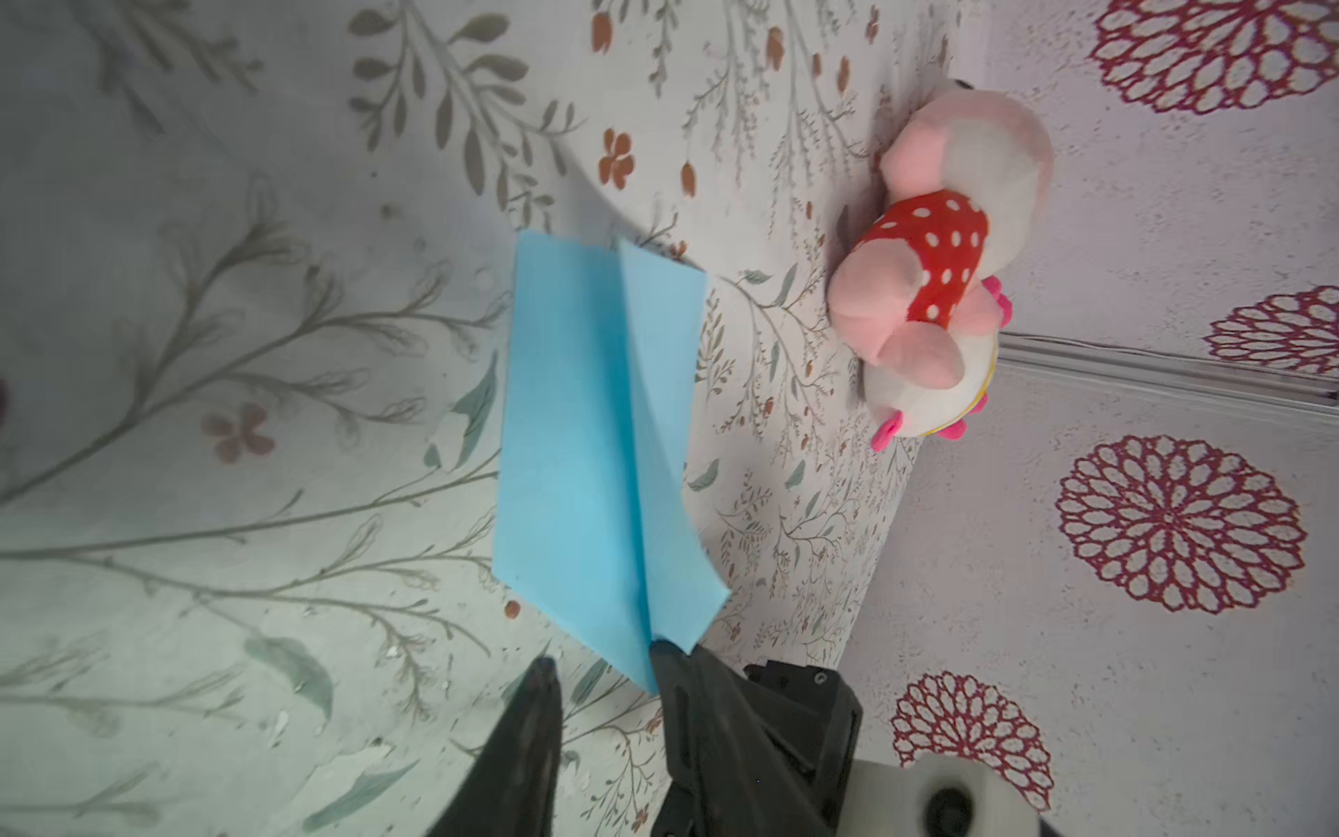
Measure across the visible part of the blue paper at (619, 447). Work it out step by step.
Actual size: about 16.3 cm
Edge pixels: (605, 658), (634, 247)
Size in pixels = sqrt((634 - 605)^2 + (658 - 247)^2) = 412 px
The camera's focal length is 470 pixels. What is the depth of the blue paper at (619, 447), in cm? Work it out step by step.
Distance from the camera = focal length * actual size / size in pixels = 470 * 16.3 / 412 = 18.6 cm
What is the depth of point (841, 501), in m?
0.45
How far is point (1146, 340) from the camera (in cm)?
60.7
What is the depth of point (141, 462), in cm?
8.7
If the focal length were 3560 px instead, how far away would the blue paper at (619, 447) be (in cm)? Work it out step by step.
Distance from the camera = focal length * actual size / size in pixels = 3560 * 16.3 / 412 = 140.8 cm
